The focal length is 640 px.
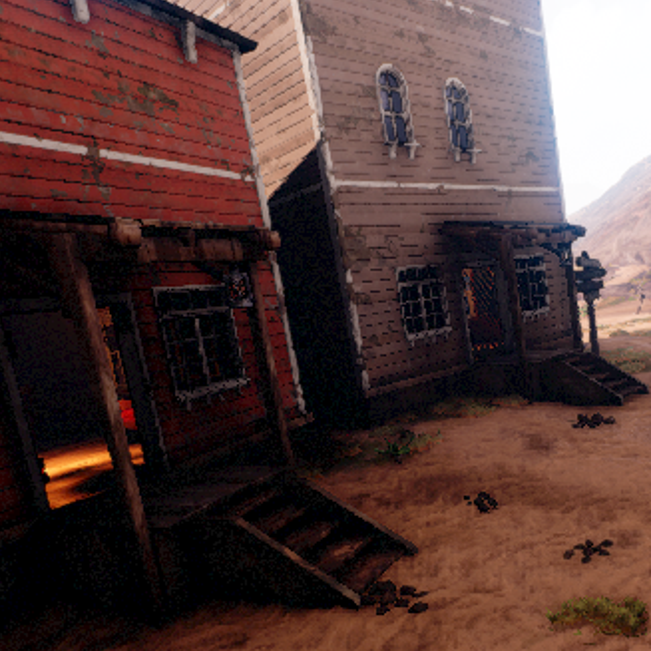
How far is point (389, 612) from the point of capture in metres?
5.25

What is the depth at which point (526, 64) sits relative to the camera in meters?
16.7

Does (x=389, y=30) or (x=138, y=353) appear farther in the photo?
(x=389, y=30)

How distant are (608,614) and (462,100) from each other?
43.2ft

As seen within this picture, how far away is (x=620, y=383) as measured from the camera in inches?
491

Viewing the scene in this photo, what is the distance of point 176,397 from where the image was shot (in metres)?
9.07

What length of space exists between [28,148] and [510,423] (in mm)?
7965

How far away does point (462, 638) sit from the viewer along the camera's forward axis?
4.55 m

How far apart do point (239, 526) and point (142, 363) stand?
127 inches

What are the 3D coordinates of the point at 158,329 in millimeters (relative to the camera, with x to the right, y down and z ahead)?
(-2103, 123, 9075)

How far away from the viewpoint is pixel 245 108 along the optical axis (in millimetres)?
11254

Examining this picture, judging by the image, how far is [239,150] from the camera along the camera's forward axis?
36.0 ft

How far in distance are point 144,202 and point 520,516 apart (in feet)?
20.8

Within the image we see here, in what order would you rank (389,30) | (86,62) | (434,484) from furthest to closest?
(389,30)
(86,62)
(434,484)

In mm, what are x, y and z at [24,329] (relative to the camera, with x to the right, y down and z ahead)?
(-6089, 229, 14938)

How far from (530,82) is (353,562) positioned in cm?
1438

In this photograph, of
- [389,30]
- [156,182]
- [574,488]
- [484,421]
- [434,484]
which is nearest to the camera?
[574,488]

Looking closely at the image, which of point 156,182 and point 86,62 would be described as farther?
point 156,182

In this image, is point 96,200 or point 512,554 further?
point 96,200

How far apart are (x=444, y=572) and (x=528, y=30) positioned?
15.5 m

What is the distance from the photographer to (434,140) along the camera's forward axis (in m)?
14.4

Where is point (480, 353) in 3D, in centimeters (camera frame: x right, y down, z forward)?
(417, 77, 1638)

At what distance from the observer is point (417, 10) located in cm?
1440
